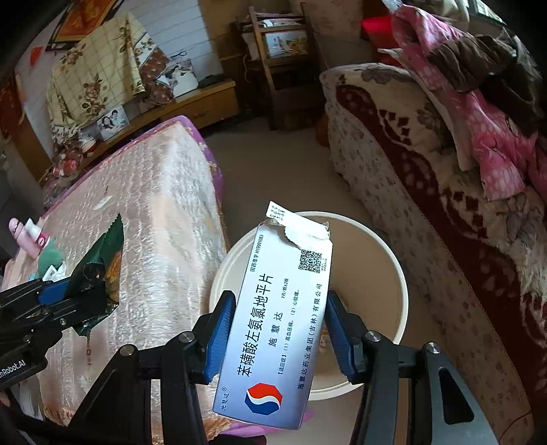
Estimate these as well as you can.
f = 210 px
The segment joining the cream bucket seen at (x=392, y=274) and the white medicine box seen at (x=273, y=328) has a length of 22.7 cm.
The cream bucket seen at (x=392, y=274) lies at roughly 25.4 cm from the camera.
Relative to the camera, the white medicine box seen at (x=273, y=328) sits at a depth of 9.4 cm.
From the lens, pixel (x=147, y=108) is about 116.8 cm away.
The depth at pixel (x=374, y=246) is 28.1 cm.
